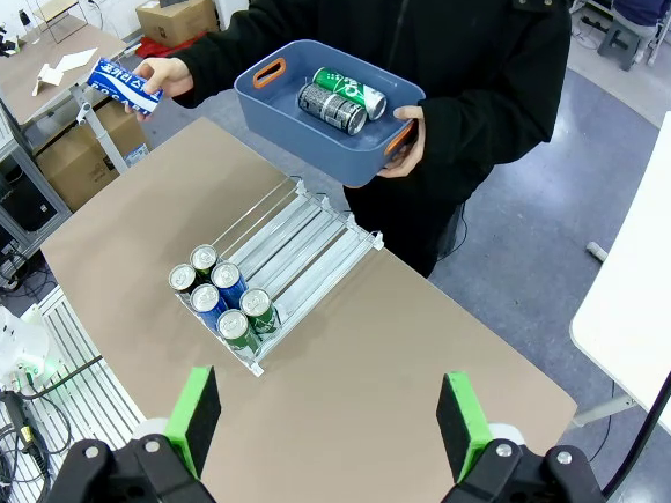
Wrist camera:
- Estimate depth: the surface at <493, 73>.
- approximately 0.653 meters
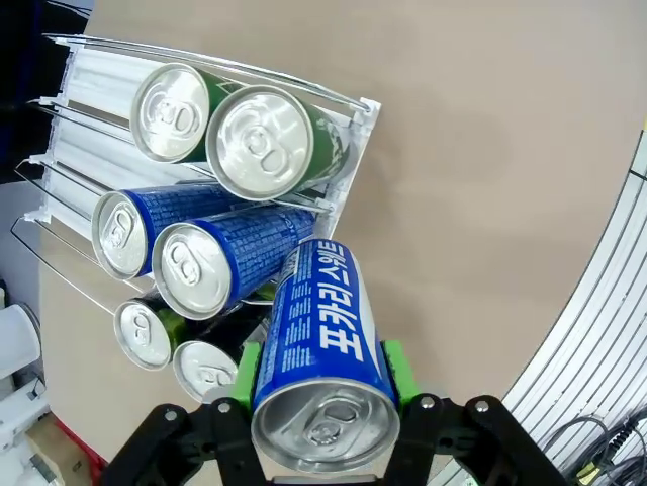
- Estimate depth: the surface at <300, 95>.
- approximately 0.283 meters
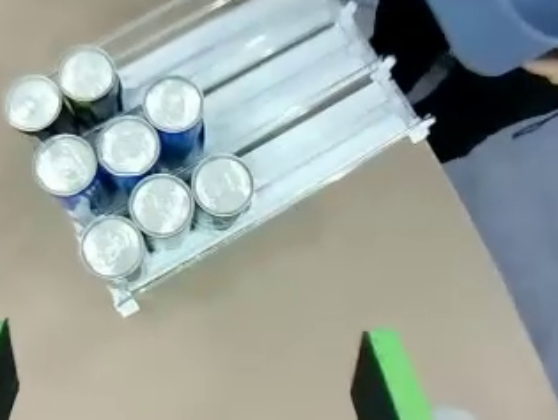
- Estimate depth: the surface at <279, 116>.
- approximately 0.671 meters
